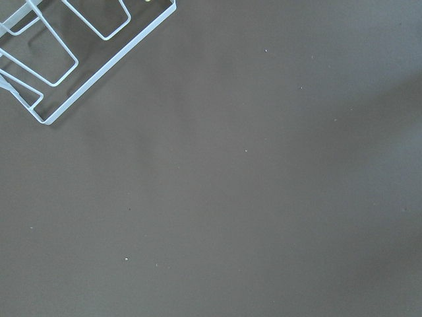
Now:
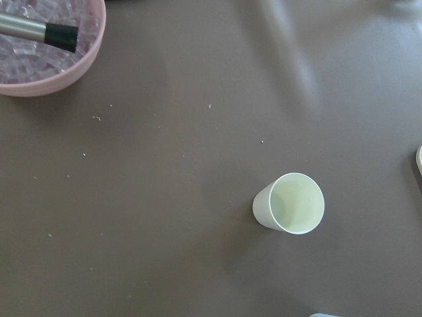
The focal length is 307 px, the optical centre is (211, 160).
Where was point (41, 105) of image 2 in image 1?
out of view
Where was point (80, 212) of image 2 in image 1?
[292, 33]
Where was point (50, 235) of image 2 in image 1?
[264, 50]
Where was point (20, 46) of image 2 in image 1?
out of view
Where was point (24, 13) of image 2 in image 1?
out of view
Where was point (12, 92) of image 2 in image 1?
out of view
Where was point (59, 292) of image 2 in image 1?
[270, 102]
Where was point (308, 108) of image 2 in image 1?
out of view
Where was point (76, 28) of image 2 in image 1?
out of view
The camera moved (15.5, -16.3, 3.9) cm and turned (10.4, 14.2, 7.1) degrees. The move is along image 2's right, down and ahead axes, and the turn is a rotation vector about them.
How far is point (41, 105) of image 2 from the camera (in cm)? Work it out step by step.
In image 1: out of view, so can't triangulate
Depth ≈ 41.7 cm
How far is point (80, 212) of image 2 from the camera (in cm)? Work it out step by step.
In image 1: (292, 33)
Lens distortion: small
Without the rotation = (292, 33) rotated by (-10.4, -14.2, -7.1) degrees = (200, 93)
Parallax in x = 200 − 80 = 120 px
Pixels from centre = 200 − 211 = -11 px
Depth = (focal length × move right − pixels from centre × move ahead) ÷ parallax = (307 × 15.5 − (-11) × 3.9) ÷ 120 = (4758.5 − (-42.9)) ÷ 120 = 4801.4 ÷ 120 = 40.0 cm
